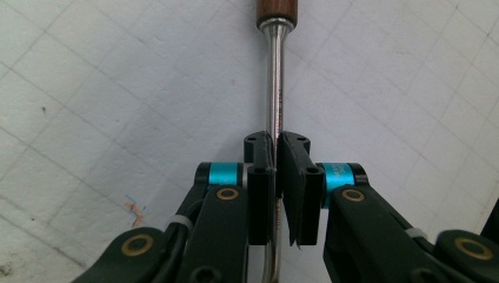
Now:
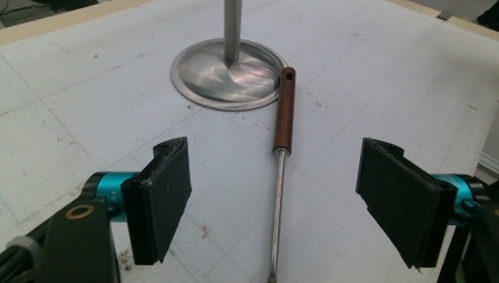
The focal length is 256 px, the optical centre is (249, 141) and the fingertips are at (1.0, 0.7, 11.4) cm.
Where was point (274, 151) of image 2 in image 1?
[261, 24]
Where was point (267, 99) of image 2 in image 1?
out of view
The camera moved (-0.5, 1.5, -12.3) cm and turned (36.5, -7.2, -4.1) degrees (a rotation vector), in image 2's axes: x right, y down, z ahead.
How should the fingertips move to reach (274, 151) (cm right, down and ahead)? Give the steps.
In image 1: (261, 24)
Lens distortion: small
Corrected for the turn = (261, 24) rotated by (-36.5, 7.2, 4.1) degrees = (295, 197)
Parallax in y = 197 − 151 = 46 px
Pixels from centre = 197 − 141 = 56 px
Depth = (focal length × move down − pixels from centre × move ahead) / parallax = (256 × 1.5 − 56 × (-12.3)) / 46 = (384 − (-688.8)) / 46 = 1072.8 / 46 = 23.3 cm
Right of the camera = (x − centre x) × depth / focal length = (274 − 249) × 23.3 / 256 = 2.3 cm
Down from the camera = (y − centre y) × depth / focal length = (151 − 141) × 23.3 / 256 = 0.9 cm
From the fingertips = (right, down, depth) − fingertips = (2.3, 0.9, 23.3) − (1.0, 0.7, 11.4) = (1.3, 0.2, 11.9) cm
If I closed now, would that point be between the fingertips? no
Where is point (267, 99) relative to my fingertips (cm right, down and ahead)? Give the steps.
In image 1: out of view, so can't triangulate
Depth by eye ≈ 29.2 cm
Right of the camera = (x − centre x) × depth / focal length = (267 − 249) × 29.2 / 256 = 2.1 cm
Down from the camera = (y − centre y) × depth / focal length = (99 − 141) × 29.2 / 256 = -4.8 cm
From the fingertips = (right, down, depth) − fingertips = (2.1, -4.8, 29.2) − (1.0, 0.7, 11.4) = (1.1, -5.5, 17.8) cm
If I closed now, would that point be between the fingertips? no
